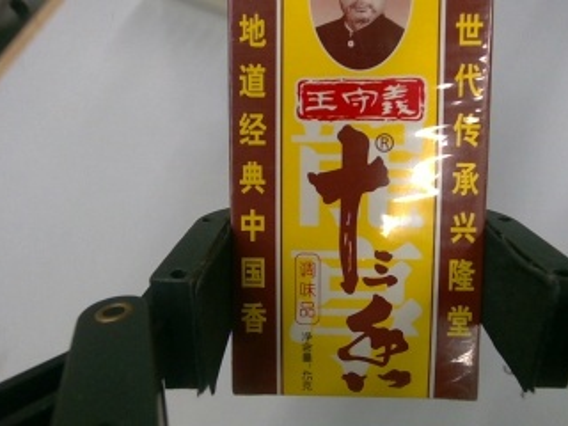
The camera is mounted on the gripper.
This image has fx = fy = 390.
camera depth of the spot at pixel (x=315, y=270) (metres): 0.081
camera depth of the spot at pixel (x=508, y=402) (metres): 0.137
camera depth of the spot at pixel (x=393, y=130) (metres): 0.077
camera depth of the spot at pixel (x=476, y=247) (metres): 0.078
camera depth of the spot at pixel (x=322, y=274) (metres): 0.081
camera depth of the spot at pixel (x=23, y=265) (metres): 0.246
